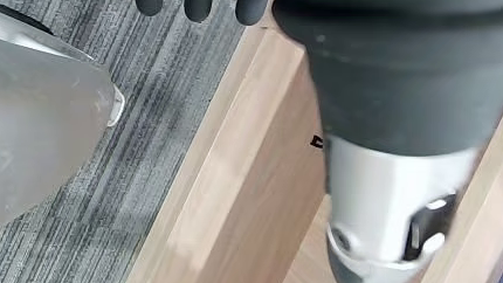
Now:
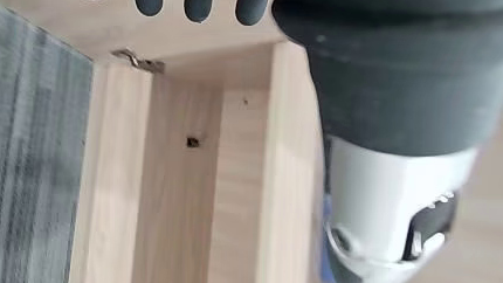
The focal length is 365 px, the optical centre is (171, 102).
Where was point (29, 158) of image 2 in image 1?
[159, 95]
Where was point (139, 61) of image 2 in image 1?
hidden
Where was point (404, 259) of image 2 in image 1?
on the gripper
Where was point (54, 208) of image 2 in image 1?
[163, 152]
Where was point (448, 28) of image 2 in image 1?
on the gripper
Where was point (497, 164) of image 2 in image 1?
out of view
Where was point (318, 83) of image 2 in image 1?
on the gripper
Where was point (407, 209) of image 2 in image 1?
on the gripper
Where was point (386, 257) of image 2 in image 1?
on the gripper
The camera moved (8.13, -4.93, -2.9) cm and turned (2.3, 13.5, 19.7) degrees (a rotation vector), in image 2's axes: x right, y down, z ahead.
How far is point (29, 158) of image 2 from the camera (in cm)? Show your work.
In image 1: (159, 95)
Lens distortion: small
Without the rotation = (159, 95) rotated by (-2.3, -13.5, -19.7) degrees = (73, 129)
Disparity in x = 73 - 29 = 44 px
Pixels from centre = 73 - 171 = -98 px
Depth = (focal length · move right - pixels from centre · move ahead) / disparity = (365 · 8.13 - (-98) · (-2.9)) / 44 = (2967.45 - 284.2) / 44 = 2683.25 / 44 = 61.0 cm
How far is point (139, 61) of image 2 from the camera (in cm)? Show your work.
In image 1: hidden, so can't triangulate
Depth ≈ 58.8 cm
